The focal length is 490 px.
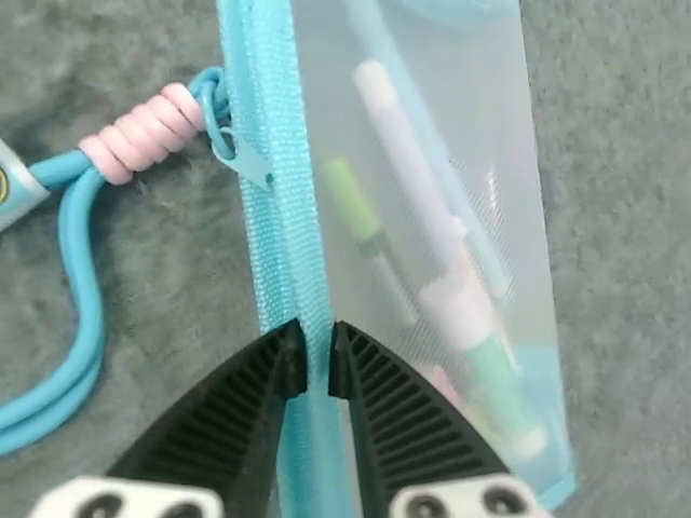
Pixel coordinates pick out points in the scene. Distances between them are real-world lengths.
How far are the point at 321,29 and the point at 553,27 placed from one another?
130mm

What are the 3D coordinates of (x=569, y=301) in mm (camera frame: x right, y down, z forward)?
(103, 20, 237)

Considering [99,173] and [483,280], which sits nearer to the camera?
[99,173]

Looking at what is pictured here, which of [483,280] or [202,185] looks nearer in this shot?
[202,185]

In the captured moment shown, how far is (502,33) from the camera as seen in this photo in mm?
212

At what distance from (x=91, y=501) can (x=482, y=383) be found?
0.514 feet

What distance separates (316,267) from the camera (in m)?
0.135

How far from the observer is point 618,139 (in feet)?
0.841

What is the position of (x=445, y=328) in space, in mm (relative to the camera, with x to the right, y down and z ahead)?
(35, 27, 191)

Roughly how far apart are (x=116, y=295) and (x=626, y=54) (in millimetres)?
273

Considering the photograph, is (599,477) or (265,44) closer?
(265,44)

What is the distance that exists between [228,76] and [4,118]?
0.197 ft

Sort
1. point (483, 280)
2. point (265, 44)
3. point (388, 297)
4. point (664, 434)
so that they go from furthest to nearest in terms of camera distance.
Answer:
1. point (664, 434)
2. point (483, 280)
3. point (388, 297)
4. point (265, 44)

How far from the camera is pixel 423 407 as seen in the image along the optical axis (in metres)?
0.099

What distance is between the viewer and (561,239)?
0.235m

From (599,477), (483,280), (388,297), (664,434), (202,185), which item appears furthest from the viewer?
(664,434)

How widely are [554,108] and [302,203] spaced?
0.521ft

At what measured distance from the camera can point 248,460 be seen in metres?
0.085

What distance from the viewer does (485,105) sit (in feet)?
0.667

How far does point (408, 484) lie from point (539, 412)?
0.152 meters

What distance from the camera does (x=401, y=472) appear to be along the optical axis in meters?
0.084

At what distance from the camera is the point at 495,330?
20.4 centimetres

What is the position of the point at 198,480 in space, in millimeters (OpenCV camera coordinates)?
(-26, 36, 79)
